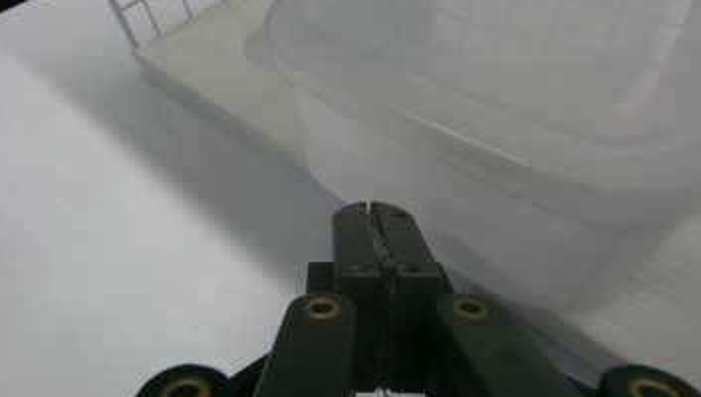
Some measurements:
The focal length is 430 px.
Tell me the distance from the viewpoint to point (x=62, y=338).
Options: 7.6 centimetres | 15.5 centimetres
15.5 centimetres
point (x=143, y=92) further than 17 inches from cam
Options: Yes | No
No
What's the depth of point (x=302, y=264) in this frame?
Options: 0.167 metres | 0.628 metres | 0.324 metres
0.167 metres
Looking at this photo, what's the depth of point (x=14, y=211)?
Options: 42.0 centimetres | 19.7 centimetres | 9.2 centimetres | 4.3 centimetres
19.7 centimetres
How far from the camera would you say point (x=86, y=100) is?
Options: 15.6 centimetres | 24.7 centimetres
24.7 centimetres
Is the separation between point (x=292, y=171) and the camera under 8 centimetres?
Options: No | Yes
No
